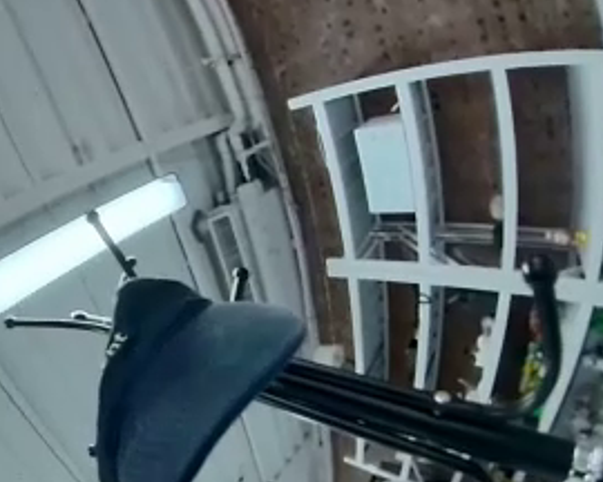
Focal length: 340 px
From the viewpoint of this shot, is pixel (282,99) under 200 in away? Yes
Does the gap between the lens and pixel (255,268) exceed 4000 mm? No
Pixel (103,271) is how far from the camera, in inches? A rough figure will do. Somewhere near 69 in.
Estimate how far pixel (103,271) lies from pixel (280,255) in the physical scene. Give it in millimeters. About 1454 mm apart.
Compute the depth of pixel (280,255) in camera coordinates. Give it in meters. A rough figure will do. Roughly 2.84 m from the viewpoint.
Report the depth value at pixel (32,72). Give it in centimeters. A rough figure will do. Roughly 143 cm from the viewpoint.
